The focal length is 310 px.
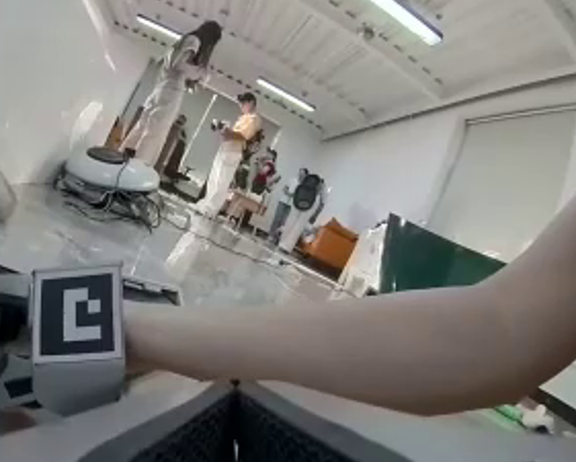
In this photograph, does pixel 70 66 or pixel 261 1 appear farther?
pixel 261 1

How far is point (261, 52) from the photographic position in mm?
4811

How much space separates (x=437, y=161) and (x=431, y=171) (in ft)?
0.495

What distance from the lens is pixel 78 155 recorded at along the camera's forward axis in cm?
102.2

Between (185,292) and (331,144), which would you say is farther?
(331,144)

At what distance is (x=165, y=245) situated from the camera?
3.405 ft

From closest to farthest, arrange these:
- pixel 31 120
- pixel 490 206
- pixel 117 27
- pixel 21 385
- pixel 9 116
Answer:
pixel 21 385
pixel 9 116
pixel 31 120
pixel 490 206
pixel 117 27

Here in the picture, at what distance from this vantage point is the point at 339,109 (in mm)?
5358

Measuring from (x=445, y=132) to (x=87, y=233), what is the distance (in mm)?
4214

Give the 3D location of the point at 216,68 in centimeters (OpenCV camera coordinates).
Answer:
(-121.1, -293.8, 510.5)

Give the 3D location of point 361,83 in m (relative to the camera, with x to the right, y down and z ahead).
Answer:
(1.196, -2.278, 4.612)

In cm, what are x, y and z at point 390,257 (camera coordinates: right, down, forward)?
(57.7, 14.8, 174.3)

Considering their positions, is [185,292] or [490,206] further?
[490,206]

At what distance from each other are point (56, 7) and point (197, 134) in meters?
4.761

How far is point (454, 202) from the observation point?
11.343 ft

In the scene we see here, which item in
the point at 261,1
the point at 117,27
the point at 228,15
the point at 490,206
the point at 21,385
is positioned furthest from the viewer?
the point at 117,27

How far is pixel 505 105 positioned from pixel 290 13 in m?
2.829

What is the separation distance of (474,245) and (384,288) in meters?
1.891

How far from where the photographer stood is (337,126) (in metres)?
5.807

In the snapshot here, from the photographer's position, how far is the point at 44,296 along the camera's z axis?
5.39 inches

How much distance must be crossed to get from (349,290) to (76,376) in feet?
9.794

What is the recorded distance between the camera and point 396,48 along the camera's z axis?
3.476 meters

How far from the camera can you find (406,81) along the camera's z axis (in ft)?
13.345
